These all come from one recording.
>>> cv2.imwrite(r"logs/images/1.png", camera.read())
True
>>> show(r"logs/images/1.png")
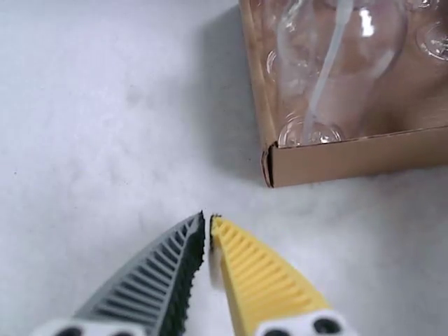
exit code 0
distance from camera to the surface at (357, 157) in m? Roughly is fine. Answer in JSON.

{"estimate_m": 0.14}

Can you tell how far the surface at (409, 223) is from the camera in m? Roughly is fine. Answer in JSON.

{"estimate_m": 0.15}

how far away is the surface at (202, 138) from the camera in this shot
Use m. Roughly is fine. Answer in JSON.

{"estimate_m": 0.18}

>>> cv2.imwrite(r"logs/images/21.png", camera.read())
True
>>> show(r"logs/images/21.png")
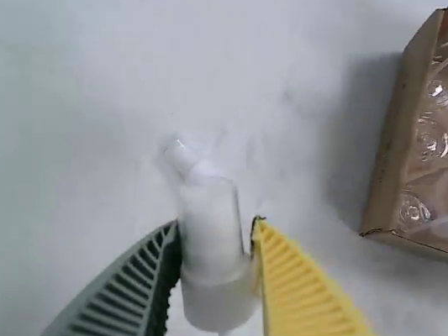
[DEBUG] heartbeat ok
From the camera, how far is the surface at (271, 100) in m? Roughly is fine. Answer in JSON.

{"estimate_m": 0.30}

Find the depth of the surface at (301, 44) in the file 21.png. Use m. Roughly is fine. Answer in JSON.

{"estimate_m": 0.32}

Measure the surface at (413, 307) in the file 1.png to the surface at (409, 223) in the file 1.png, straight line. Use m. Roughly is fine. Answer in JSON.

{"estimate_m": 0.04}

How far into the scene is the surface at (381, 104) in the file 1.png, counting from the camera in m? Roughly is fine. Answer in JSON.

{"estimate_m": 0.17}

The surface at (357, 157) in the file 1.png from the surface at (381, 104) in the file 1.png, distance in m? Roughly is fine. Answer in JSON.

{"estimate_m": 0.05}

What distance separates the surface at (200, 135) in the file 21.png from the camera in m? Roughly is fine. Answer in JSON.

{"estimate_m": 0.30}

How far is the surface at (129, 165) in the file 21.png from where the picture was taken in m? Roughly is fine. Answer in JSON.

{"estimate_m": 0.29}

